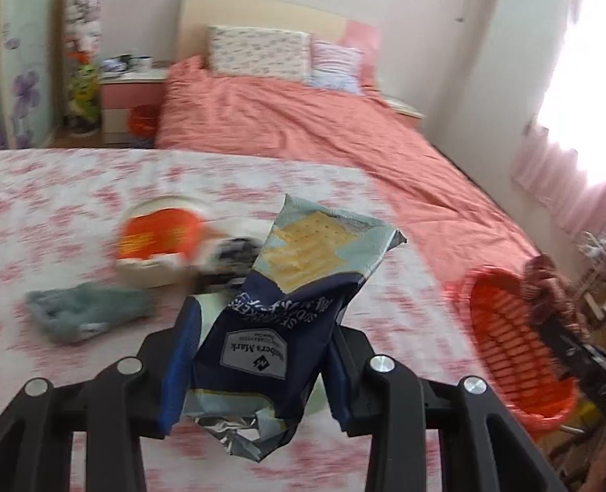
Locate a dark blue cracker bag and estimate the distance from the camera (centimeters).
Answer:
[284,299], 9.7 centimeters

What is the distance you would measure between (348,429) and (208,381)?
0.04 m

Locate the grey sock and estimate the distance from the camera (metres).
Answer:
[87, 311], 0.210 metres

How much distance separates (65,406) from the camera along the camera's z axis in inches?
2.17

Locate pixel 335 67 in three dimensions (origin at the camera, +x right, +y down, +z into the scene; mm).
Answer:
(262, -1245, 2010)

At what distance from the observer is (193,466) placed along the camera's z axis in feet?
0.56

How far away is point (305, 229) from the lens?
4.63 inches

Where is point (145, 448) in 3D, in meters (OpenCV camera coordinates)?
(-0.099, 0.140, 0.166)

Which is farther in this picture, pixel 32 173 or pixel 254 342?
pixel 32 173

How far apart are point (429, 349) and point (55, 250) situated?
396 millimetres

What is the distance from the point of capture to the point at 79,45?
1337 millimetres

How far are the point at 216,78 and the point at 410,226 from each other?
1394mm

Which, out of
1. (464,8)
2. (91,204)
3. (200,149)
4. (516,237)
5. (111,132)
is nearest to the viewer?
(91,204)

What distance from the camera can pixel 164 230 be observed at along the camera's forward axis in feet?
0.87

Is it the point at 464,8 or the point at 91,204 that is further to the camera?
the point at 464,8

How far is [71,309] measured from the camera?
0.20m

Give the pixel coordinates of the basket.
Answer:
[515,357]

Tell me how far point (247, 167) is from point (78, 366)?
0.36 m

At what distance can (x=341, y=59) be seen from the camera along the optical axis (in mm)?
2026

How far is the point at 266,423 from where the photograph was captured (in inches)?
3.30
